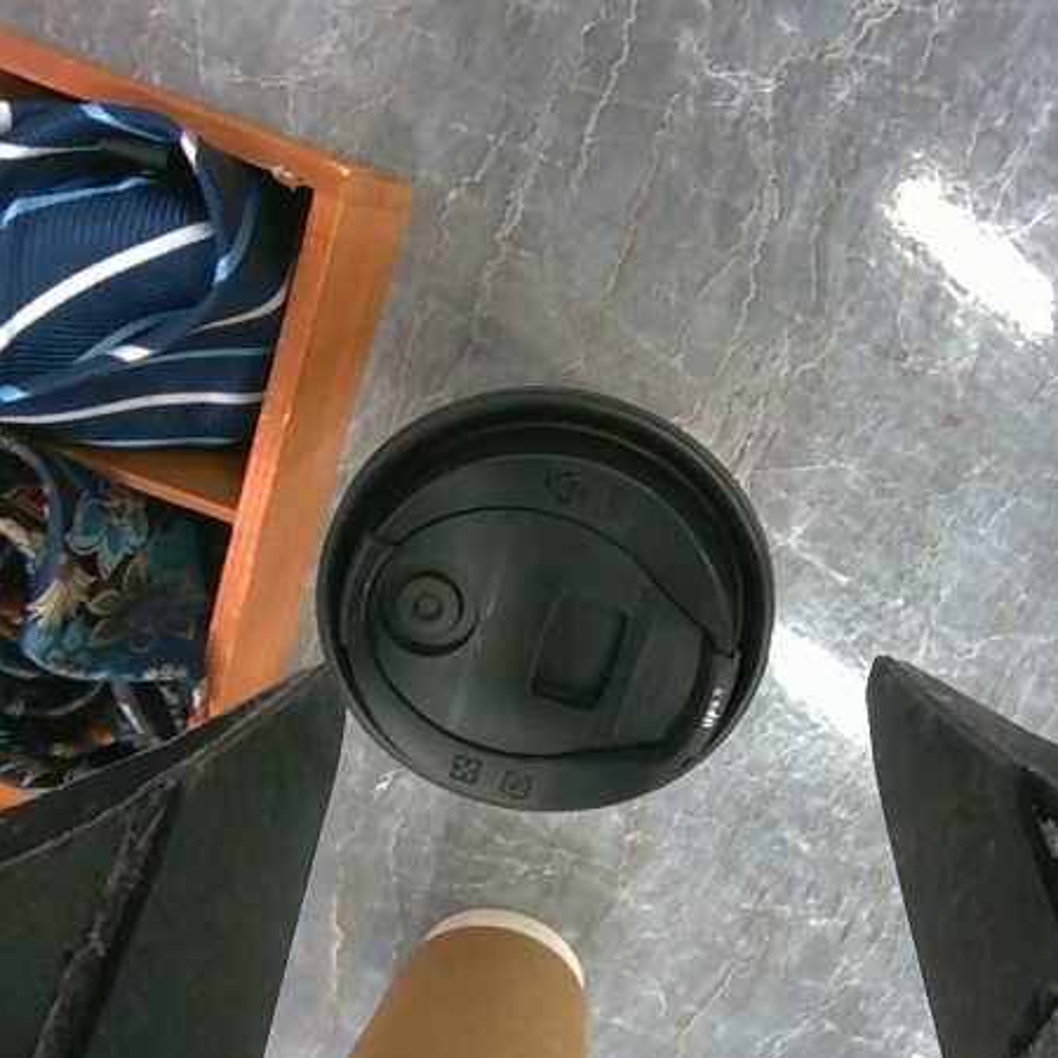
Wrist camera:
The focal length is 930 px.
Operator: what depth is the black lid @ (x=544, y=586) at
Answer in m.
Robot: approximately 0.166 m
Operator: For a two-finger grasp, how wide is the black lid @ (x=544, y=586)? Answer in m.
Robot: approximately 0.086 m
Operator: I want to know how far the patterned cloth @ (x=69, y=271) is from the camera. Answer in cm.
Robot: approximately 19.2 cm
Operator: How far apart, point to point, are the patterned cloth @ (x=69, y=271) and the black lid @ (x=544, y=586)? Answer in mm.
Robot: approximately 124 mm
